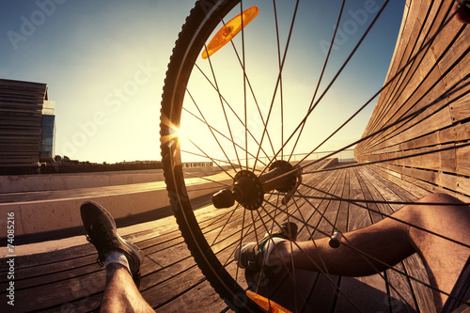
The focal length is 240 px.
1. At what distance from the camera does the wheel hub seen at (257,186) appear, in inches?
~11 in
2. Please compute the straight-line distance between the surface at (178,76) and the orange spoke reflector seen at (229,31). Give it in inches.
~3 in
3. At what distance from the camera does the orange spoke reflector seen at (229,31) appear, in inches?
~12 in
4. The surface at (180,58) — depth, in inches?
~12 in
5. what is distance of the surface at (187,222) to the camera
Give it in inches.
~13 in
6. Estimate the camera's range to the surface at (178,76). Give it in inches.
~12 in
